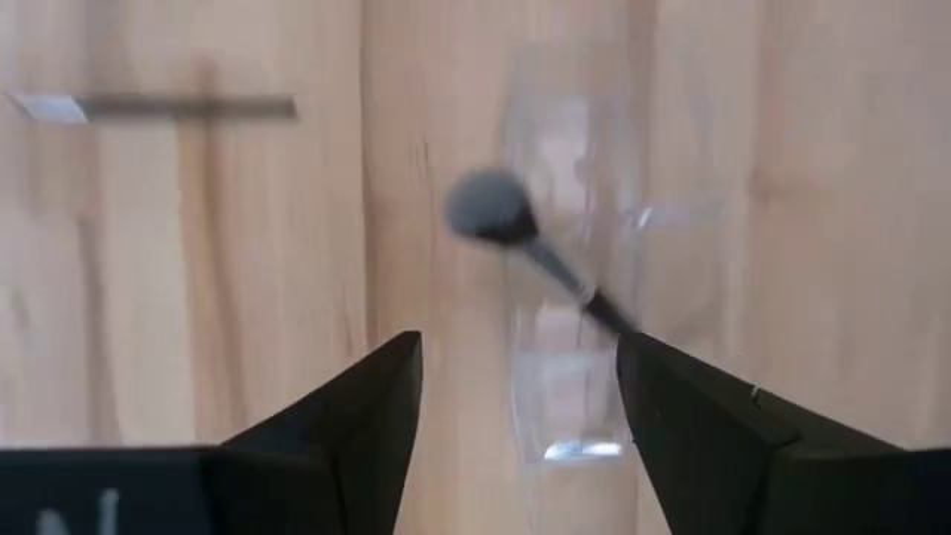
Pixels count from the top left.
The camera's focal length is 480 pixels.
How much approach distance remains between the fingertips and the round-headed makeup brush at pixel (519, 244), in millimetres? 128 mm
